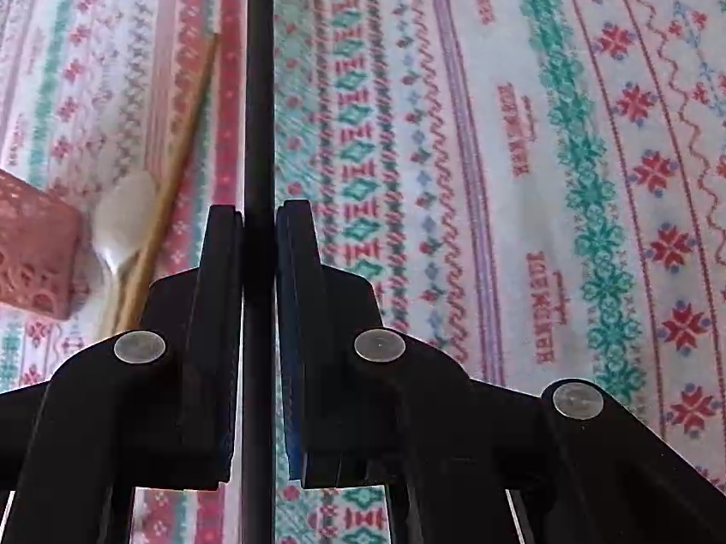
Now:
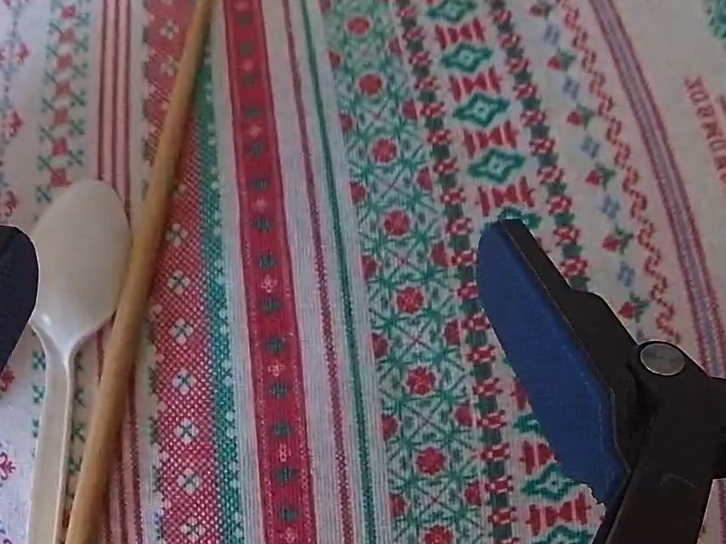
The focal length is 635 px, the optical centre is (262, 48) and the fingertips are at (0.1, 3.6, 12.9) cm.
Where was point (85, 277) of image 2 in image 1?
[128, 226]
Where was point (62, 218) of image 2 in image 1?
[120, 193]
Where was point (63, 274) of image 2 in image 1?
[117, 224]
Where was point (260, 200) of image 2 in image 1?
[226, 176]
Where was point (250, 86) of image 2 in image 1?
[229, 107]
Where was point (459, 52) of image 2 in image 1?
[347, 77]
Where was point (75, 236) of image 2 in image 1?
[125, 203]
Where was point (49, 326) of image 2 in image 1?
[108, 256]
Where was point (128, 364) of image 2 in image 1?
[147, 278]
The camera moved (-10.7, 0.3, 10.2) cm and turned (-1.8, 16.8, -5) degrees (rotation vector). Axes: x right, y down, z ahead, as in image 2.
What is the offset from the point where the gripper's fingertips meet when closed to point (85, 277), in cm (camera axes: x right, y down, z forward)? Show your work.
In image 1: (128, 226)
Lens distortion: noticeable, but triangulation still works here
With the camera's turn undone = (128, 226) rotated by (1.8, -16.8, 5) degrees = (-100, 202)
Shift in x = -100 − 85 = -185 px
Pixels from centre = -100 − 262 = -362 px
Depth = (focal length × move right − pixels from centre × move ahead) ÷ shift = (635 × (-10.7) − (-362) × 10.2) ÷ (-185) = (-6794.5 − (-3692.4)) ÷ (-185) = -3102.1 ÷ (-185) = 16.8 cm
Right of the camera ≈ -5.1 cm
Down from the camera ≈ 6.6 cm
Offset = (right, down, depth) − fingertips = (-5.1, 6.6, 16.8) − (0.1, 3.6, 12.9) = (-5.2, 3.0, 3.9) cm
Between the fingers? no
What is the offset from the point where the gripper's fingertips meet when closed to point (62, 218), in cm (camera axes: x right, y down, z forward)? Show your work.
In image 1: (120, 193)
Lens distortion: noticeable, but triangulation still works here
With the camera's turn undone = (120, 193) rotated by (1.8, -16.8, 5) degrees = (-107, 165)
Shift in x = -107 − 62 = -169 px
Pixels from centre = -107 − 262 = -369 px
Depth = (focal length × move right − pixels from centre × move ahead) ÷ shift = (635 × (-10.7) − (-369) × 10.2) ÷ (-169) = (-6794.5 − (-3763.8)) ÷ (-169) = -3030.7 ÷ (-169) = 17.9 cm
Right of the camera ≈ -6.0 cm
Down from the camera ≈ 5.1 cm
Offset = (right, down, depth) − fingertips = (-6.0, 5.1, 17.9) − (0.1, 3.6, 12.9) = (-6.1, 1.5, 5.0) cm
Between the fingers? no
